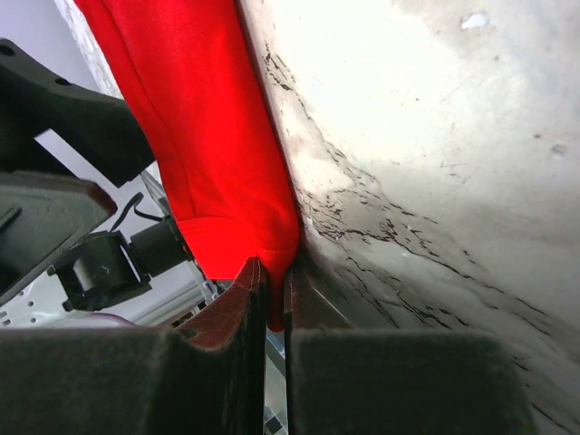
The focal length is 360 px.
Estimate how much forward motion is left before the fingertips draw even with the garment at pixel <178, 56>. I need it in millimetres. Tell me briefly.
Answer: 29mm in the pointing direction.
What left-right shift would put the TCP in line with the garment at pixel <178, 56>? I need it in millimetres. Tell me briefly.
Answer: That's 30mm to the left.
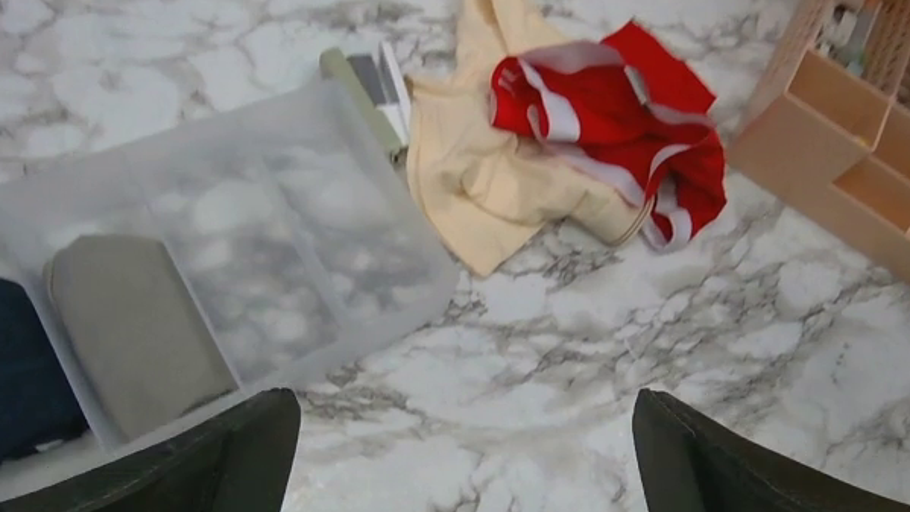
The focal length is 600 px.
Estimate how much forward motion is left before the fingertips draw even with the garment at pixel <146, 351>. I need it in millimetres. Tell me briefly.
Answer: 122mm in the pointing direction.
What left-right shift would put the TCP in line with the cloth at pixel <616, 105>? I need it in millimetres. Tell me briefly.
Answer: That's 104mm to the right.
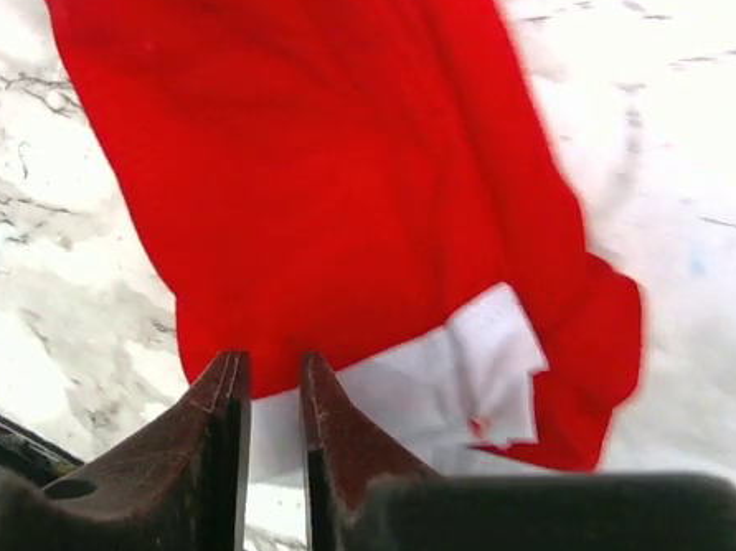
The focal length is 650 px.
Estimate how much forward motion is left before the fingertips draw even with the garment at pixel <289, 55>. I need it in millimetres. Tell me briefly.
Answer: 63mm in the pointing direction.
What left-right shift would put the TCP in line with the garment at pixel <289, 55>? I need it in millimetres. Tell me briefly.
Answer: That's 3mm to the right.
